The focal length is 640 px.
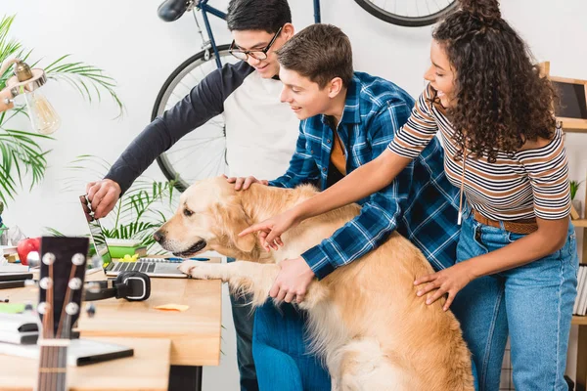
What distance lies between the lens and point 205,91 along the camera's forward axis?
2.59 metres

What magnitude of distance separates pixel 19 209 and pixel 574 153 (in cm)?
300

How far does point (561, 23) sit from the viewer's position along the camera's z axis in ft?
11.4

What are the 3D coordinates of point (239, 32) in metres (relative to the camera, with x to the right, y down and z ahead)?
(-0.19, -0.57, 2.23)

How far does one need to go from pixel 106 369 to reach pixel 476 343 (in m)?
1.17

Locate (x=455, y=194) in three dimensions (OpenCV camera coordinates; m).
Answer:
(0.49, 0.00, 1.93)

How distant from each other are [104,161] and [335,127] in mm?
1763

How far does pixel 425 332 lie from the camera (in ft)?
5.66

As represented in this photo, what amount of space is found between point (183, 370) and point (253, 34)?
130 cm

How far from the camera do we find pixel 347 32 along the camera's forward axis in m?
3.40

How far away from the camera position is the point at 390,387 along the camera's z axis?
1701 millimetres

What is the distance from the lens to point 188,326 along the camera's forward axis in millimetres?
1300

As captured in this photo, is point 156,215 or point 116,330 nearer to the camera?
point 116,330

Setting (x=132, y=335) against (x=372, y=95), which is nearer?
(x=132, y=335)

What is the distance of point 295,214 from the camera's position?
173 centimetres

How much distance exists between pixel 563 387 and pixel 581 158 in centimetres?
213

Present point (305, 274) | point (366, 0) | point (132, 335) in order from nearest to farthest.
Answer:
1. point (132, 335)
2. point (305, 274)
3. point (366, 0)

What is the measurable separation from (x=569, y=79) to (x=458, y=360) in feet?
6.44

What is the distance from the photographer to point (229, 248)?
203cm

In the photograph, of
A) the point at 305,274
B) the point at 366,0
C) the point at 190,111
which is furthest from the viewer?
the point at 366,0

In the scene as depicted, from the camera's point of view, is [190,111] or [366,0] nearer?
[190,111]

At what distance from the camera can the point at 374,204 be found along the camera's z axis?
1.81 meters

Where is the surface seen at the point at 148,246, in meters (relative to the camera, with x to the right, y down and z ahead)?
(-0.70, 0.25, 3.08)
